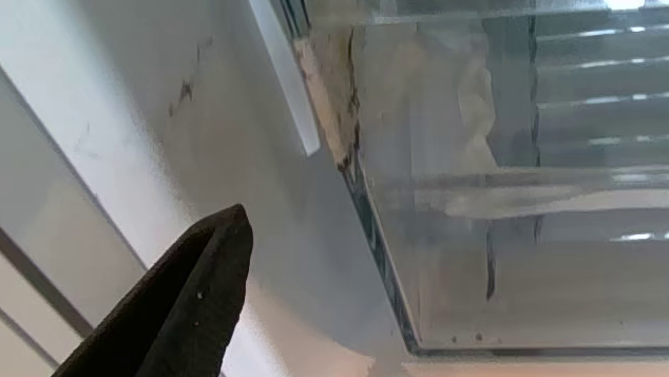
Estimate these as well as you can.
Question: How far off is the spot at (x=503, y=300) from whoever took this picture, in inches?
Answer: 9.0 in.

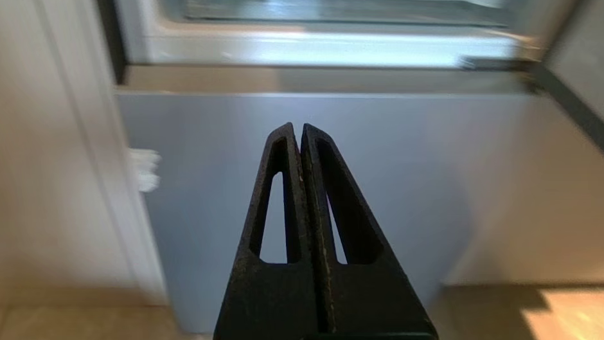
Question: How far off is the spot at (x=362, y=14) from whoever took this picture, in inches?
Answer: 22.9 in.

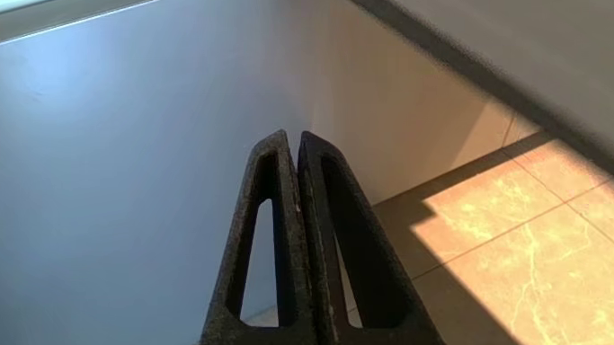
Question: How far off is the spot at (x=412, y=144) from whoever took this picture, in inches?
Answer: 50.5 in.

